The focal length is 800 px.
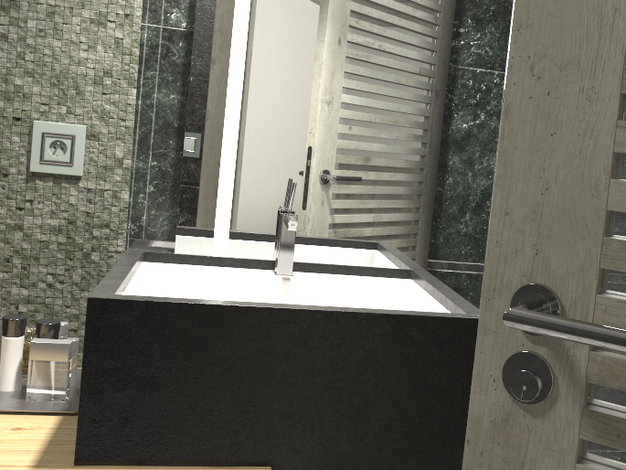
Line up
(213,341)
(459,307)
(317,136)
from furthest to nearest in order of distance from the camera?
(317,136) → (459,307) → (213,341)

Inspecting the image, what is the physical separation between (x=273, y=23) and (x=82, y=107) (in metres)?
0.53

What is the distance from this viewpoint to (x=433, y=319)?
1.64m

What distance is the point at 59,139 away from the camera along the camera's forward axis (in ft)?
6.93

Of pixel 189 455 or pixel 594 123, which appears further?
pixel 189 455

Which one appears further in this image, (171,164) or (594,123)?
(171,164)

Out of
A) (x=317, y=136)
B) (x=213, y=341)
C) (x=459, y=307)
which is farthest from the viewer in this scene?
(x=317, y=136)

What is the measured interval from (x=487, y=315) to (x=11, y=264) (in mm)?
1535

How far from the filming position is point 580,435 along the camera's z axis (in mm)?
890

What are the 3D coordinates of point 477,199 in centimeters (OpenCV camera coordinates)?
(47, -10, 225)

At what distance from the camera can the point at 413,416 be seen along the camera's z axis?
1666 millimetres

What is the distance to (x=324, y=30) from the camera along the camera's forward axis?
6.90 ft

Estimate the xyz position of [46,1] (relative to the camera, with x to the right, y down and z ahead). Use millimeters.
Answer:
(-656, -583, 2074)

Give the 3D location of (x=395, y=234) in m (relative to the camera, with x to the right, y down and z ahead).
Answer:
(0.23, 0.00, 2.20)

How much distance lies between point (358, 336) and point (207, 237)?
66 centimetres

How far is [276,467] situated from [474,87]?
3.84 ft

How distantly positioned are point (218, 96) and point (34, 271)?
64 centimetres

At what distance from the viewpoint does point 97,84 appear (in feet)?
6.94

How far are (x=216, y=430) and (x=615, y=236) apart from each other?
1.00 metres

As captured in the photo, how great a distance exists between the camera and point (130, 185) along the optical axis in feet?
7.08

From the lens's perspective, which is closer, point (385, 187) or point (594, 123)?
point (594, 123)

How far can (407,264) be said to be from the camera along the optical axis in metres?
2.21

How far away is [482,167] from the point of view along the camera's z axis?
2243 mm
